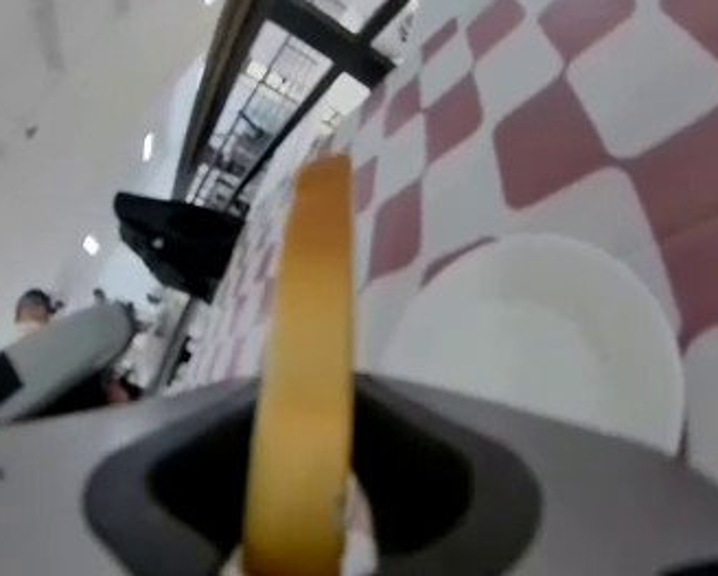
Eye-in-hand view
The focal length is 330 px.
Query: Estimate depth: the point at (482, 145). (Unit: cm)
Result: 21.9
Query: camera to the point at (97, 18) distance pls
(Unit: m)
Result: 2.620
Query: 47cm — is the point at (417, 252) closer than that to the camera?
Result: Yes
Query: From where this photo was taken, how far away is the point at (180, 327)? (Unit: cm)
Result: 133.9
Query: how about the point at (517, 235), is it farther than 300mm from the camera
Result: No
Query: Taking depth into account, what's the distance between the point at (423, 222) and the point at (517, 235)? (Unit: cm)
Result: 8.5
